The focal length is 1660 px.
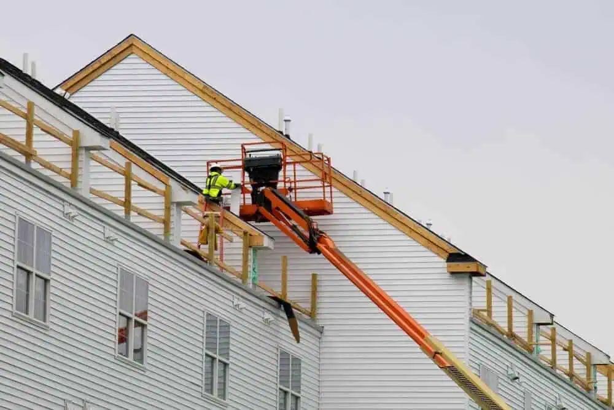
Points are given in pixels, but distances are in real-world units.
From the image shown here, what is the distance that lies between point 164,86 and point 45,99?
55.9 feet

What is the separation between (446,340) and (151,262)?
45.4 ft

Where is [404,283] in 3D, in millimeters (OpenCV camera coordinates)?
(3084, 2475, 52375)

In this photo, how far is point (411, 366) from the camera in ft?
169

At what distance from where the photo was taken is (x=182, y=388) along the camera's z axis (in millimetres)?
41625

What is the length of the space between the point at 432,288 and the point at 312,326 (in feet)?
13.1

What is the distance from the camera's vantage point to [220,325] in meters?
44.1

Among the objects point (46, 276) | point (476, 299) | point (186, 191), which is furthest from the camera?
point (476, 299)

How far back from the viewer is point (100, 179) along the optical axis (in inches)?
1928

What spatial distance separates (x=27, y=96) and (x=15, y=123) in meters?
7.70

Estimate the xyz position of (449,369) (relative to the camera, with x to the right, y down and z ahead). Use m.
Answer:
(4.14, 4.75, 48.19)

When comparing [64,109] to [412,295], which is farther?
[412,295]

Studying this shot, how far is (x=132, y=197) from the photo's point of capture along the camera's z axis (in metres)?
50.1

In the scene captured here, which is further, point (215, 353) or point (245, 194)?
point (245, 194)

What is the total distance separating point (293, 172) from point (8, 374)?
69.0ft

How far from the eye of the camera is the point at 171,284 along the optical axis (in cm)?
4147

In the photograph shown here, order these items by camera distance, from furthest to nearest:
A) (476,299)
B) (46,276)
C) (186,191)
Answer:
(476,299) → (186,191) → (46,276)

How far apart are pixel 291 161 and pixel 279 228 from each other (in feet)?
8.15

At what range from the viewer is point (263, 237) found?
49.2 meters

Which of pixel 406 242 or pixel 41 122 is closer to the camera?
pixel 41 122

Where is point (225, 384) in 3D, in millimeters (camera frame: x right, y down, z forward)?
(-2182, 4773, 44281)

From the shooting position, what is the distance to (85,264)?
122 feet

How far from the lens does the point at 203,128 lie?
5412cm
